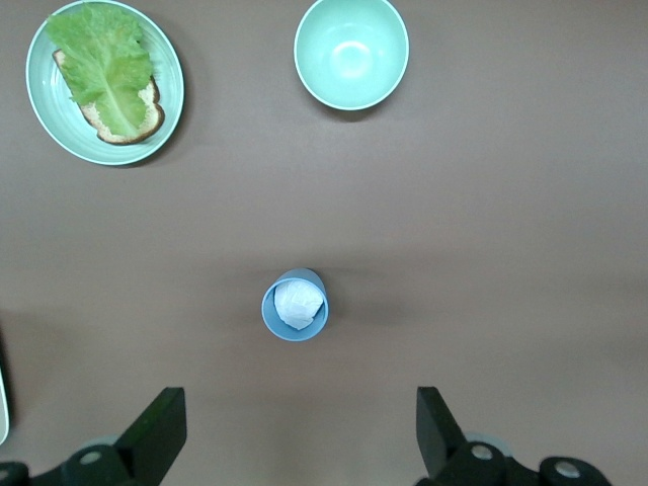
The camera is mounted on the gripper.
<question>how far from the blue cup near 285,331 are the gripper tips right now
I need it in centimeters. Round it.</question>
<answer>35 centimeters</answer>
